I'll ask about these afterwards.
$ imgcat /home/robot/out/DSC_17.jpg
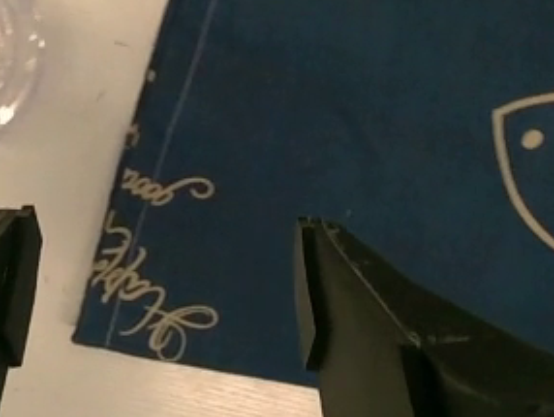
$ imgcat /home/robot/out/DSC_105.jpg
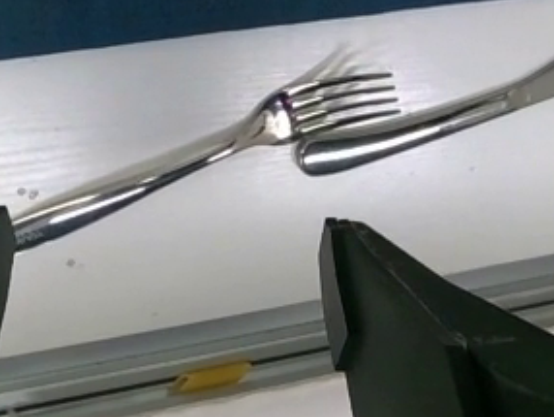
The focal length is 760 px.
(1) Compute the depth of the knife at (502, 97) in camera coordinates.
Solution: 15.0 inches
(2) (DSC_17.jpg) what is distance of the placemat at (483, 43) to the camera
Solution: 17.1 inches
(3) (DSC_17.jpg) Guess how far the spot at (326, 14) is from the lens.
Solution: 15.6 inches
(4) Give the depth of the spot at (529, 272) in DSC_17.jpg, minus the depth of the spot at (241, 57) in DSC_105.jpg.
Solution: 6.2 inches
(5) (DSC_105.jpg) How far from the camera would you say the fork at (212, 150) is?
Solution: 13.4 inches
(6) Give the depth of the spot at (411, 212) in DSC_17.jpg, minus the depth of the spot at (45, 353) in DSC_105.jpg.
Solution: 3.3 inches
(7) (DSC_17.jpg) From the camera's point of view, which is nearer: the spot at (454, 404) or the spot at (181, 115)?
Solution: the spot at (454, 404)
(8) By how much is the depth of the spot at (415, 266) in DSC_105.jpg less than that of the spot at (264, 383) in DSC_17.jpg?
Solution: 12.7 inches
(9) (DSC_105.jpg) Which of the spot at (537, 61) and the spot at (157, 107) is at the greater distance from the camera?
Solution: the spot at (537, 61)
